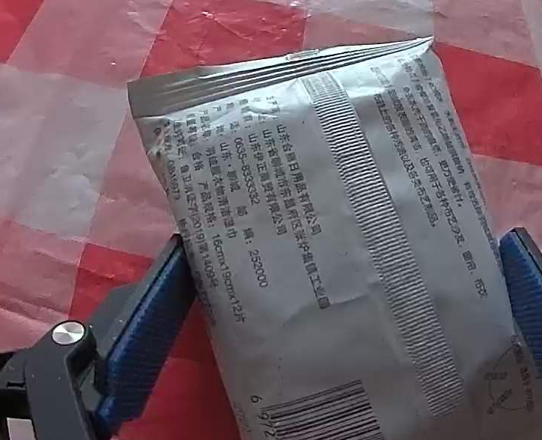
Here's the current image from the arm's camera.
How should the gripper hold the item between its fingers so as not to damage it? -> Grip it gently by its sides, since the thin wrapper could crumple or burst if squeezed hard.
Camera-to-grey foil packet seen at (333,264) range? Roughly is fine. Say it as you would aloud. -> four inches
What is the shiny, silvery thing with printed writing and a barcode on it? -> A packet of wet wipes
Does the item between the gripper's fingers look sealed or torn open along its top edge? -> Sealed
